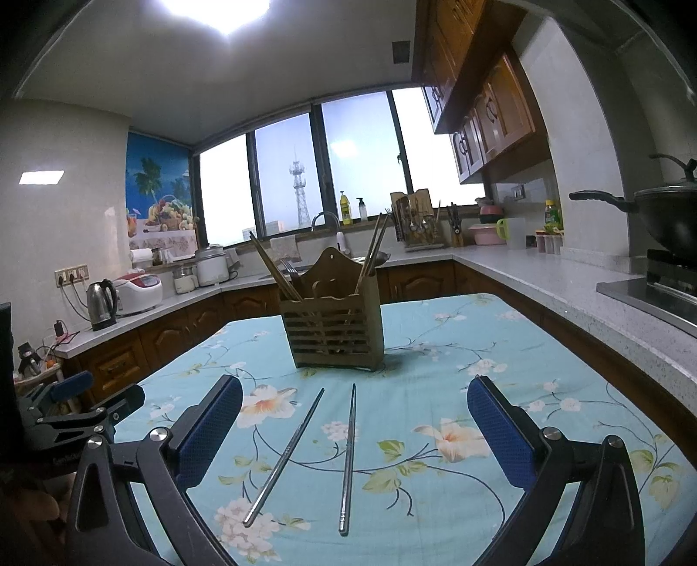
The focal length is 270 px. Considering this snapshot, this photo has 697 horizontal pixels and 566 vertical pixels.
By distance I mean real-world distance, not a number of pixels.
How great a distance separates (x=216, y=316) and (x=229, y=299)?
0.463ft

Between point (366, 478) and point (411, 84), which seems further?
point (411, 84)

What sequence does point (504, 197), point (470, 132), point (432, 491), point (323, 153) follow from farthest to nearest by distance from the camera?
point (323, 153), point (504, 197), point (470, 132), point (432, 491)

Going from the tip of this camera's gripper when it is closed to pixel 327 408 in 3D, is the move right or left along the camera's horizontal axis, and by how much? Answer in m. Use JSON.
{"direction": "left", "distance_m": 0.033}

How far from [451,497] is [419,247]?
5.535 feet

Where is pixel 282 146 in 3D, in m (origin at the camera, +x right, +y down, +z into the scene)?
(-0.632, -1.353, 2.052)

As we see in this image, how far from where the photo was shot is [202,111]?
1.553 metres

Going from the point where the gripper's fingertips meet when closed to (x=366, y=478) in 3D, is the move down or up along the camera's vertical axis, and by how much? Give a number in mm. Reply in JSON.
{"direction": "down", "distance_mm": 115}

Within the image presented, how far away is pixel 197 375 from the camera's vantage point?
0.434m

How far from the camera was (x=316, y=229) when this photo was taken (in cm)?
198.4

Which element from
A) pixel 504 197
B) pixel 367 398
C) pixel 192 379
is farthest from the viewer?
pixel 504 197

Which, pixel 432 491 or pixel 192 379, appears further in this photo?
pixel 192 379

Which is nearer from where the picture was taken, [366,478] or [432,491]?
[432,491]

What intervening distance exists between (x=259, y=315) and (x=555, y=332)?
152.8 cm

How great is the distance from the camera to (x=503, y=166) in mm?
1183

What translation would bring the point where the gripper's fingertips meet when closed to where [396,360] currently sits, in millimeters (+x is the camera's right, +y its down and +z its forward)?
(64, 58, 272)

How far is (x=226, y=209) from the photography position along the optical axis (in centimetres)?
222.4

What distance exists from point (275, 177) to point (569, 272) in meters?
2.254

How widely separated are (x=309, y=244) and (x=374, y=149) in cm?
95.6

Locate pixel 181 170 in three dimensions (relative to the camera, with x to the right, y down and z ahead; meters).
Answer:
(-1.661, -1.239, 1.970)

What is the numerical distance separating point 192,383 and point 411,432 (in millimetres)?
384

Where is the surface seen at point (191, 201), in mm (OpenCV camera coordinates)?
(-1596, -960, 2158)

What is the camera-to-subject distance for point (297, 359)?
0.434 m

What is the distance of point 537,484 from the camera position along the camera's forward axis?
0.041m

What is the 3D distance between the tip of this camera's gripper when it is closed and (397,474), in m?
0.131

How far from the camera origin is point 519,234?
1119 millimetres

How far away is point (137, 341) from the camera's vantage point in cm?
91.1
